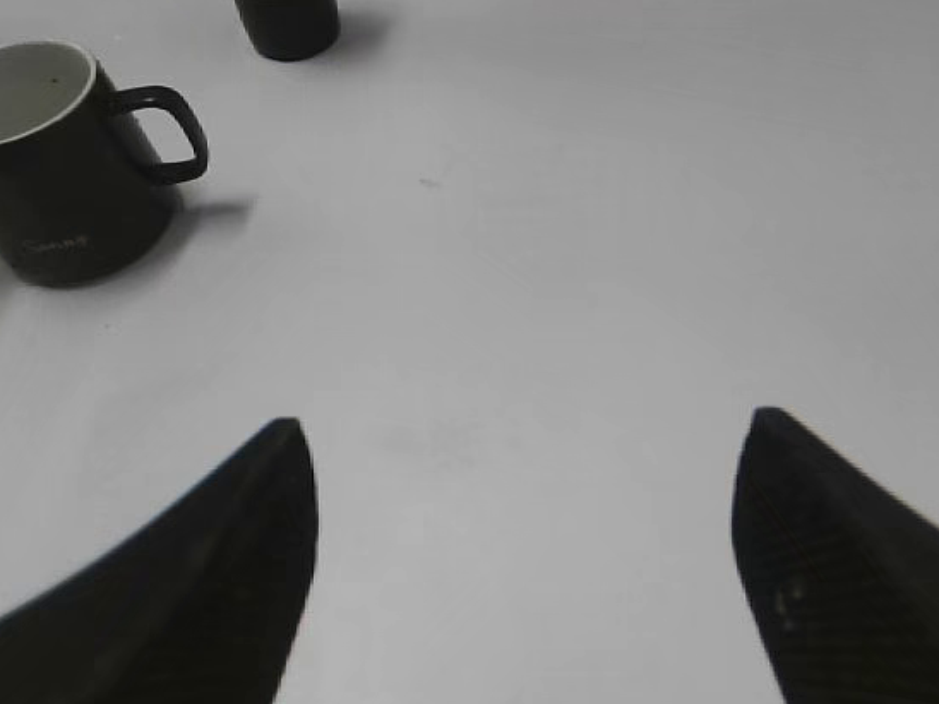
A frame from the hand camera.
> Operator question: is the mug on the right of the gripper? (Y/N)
N.
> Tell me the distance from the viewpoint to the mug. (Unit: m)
The camera is 0.387m from the mug.
